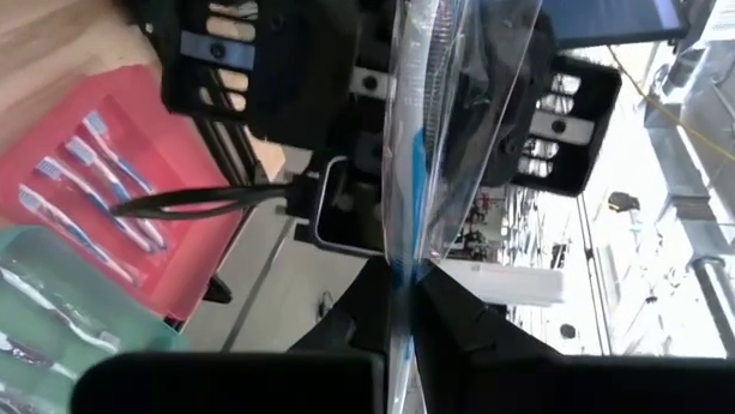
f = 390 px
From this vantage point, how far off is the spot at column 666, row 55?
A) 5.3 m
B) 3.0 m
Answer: B
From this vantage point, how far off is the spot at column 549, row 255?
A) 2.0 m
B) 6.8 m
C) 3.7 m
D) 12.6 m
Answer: C
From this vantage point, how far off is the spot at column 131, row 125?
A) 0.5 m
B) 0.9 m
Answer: A
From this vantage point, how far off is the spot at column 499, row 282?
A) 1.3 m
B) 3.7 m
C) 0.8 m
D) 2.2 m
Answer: B
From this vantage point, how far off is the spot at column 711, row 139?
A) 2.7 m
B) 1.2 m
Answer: A
